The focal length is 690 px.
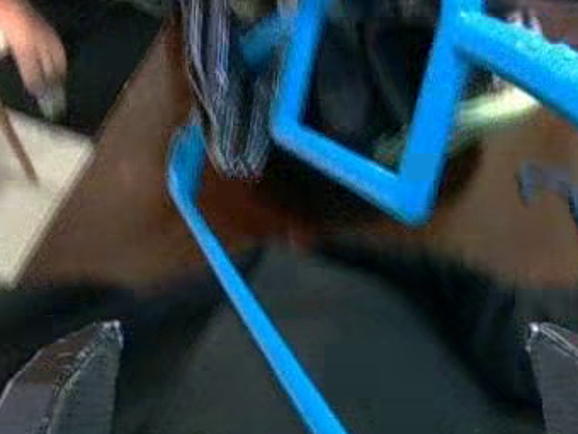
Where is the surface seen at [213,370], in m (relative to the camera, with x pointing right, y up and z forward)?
(-0.032, -0.064, 0.289)

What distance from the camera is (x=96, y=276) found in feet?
1.313

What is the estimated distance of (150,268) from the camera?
0.417 m

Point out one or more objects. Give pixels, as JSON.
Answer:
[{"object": "bar", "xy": [305, 399]}]

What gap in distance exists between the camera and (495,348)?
0.340 m

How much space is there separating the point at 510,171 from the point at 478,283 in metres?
0.271

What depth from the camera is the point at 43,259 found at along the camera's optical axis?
398 millimetres

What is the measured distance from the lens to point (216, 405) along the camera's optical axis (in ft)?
0.900

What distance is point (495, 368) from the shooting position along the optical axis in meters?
0.338

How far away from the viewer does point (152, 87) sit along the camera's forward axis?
22.58 inches

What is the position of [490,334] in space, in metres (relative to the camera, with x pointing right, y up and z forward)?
(0.099, -0.058, 0.342)

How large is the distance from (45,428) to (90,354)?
1.8 cm

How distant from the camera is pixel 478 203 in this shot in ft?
1.780
